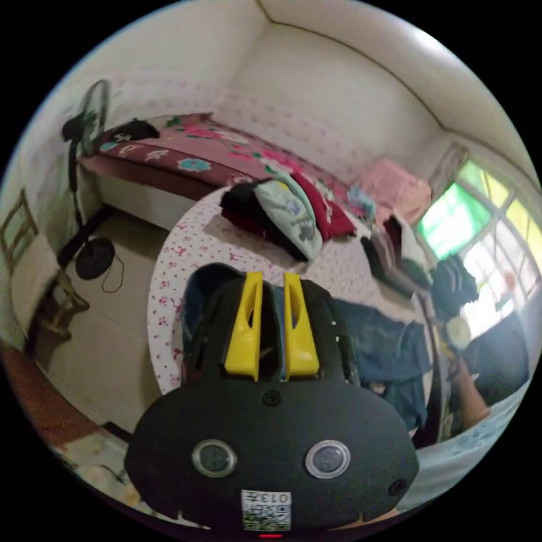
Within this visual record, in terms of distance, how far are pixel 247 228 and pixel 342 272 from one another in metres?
0.343

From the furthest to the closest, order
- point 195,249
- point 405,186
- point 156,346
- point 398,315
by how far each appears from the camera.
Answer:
1. point 405,186
2. point 398,315
3. point 195,249
4. point 156,346

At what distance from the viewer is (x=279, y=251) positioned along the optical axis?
0.430 meters

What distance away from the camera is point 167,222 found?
0.909 metres

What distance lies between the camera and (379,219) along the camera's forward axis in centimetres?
157.4

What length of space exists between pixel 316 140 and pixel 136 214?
2.378 meters

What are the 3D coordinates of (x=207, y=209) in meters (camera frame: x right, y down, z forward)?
(-0.189, -0.188, 0.409)

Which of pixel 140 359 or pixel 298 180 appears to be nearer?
pixel 298 180

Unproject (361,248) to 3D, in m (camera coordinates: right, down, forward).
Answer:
(0.433, -0.133, 0.709)

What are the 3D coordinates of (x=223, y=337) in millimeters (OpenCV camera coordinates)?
(-25, 30, 72)

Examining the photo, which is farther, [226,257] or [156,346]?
[226,257]

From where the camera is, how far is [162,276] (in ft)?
0.855

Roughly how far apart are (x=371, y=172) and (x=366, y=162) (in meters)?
0.229

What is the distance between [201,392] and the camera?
46 mm

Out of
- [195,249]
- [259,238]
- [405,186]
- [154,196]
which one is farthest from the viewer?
[405,186]

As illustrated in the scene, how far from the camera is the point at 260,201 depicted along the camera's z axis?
0.337m

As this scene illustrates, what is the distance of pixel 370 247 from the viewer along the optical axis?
692 mm

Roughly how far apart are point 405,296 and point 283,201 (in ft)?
2.622

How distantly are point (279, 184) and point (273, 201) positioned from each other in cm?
10.6

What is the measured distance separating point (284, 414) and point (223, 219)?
444 mm

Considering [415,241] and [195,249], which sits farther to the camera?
[415,241]

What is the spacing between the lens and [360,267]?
0.591 metres

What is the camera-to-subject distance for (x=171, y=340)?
0.212 m
